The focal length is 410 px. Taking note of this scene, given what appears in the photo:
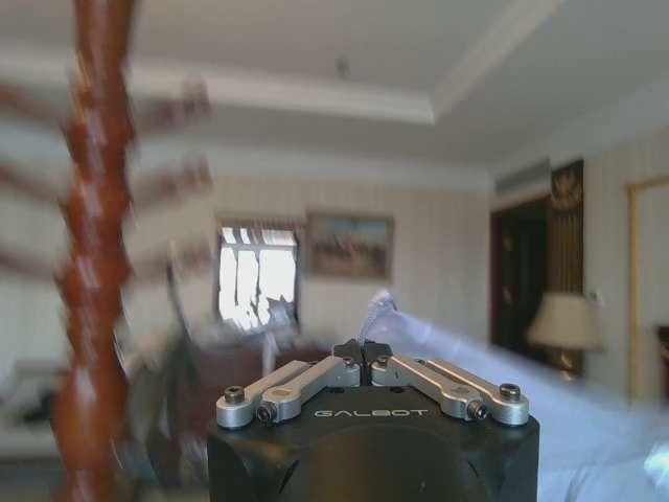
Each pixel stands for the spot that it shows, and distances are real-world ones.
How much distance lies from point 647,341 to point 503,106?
1621 mm

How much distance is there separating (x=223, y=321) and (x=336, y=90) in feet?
6.137

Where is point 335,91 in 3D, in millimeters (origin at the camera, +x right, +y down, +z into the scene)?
(-9, -1092, 2729)

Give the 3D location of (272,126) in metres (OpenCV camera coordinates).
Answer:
(-0.472, -0.960, 3.039)

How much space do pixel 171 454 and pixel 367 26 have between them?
115.75 inches

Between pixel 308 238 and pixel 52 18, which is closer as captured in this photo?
pixel 52 18

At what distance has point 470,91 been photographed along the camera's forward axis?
243.4 cm

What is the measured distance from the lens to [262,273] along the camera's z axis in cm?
353.1

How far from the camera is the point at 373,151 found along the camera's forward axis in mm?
3567

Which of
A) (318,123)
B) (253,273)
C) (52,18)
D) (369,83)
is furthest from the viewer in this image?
(253,273)

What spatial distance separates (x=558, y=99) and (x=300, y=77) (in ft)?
5.271

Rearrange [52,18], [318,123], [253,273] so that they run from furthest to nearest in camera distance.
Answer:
[253,273] → [318,123] → [52,18]

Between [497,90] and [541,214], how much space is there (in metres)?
1.347

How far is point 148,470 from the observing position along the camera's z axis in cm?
273.8

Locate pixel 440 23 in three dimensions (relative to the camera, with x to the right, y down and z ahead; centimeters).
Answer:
(51.2, -114.2, 201.2)

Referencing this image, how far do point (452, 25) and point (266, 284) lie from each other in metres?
2.358

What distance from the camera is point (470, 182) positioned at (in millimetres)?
3994

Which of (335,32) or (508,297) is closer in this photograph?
(335,32)

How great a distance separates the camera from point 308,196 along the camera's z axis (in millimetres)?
3696

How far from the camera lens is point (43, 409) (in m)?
2.759

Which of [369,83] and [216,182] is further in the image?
[216,182]

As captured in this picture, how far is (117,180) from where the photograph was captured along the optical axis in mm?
507

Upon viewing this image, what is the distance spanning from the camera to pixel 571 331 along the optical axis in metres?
2.453
